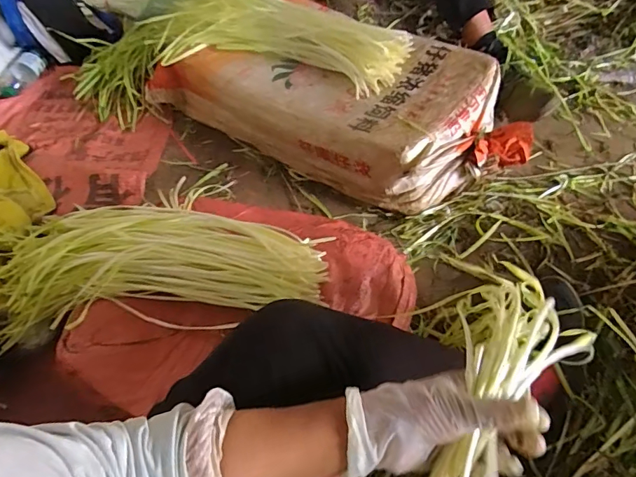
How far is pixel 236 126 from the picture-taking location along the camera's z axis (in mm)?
984

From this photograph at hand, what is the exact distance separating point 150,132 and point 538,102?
0.88m

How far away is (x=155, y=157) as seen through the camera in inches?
39.32

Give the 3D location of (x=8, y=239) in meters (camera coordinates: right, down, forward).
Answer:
(-0.549, 0.002, 0.803)

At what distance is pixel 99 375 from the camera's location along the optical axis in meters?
0.62

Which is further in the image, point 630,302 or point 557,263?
point 557,263

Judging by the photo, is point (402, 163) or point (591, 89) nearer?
point (402, 163)

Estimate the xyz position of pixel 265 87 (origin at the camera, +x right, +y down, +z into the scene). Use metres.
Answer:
(-0.105, -0.303, 0.902)

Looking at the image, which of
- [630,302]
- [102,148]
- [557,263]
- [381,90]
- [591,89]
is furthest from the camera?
[102,148]

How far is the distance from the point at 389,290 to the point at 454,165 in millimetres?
308

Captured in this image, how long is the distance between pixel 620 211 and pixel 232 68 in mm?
793

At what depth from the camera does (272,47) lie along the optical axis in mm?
956

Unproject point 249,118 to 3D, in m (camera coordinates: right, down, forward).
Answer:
(-0.141, -0.246, 0.924)

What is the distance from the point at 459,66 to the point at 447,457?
0.71 metres

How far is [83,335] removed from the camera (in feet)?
2.14

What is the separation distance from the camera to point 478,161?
2.637ft

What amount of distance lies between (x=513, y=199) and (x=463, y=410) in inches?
23.71

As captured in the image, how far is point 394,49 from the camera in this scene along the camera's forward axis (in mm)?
831

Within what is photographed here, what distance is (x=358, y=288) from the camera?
65.0 centimetres

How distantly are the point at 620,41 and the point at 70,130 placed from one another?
1.32 meters

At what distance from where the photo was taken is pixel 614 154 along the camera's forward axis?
0.86m

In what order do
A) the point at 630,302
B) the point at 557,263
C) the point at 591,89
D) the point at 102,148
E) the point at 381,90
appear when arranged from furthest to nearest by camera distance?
the point at 102,148
the point at 591,89
the point at 381,90
the point at 557,263
the point at 630,302

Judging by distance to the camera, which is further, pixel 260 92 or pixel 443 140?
pixel 260 92
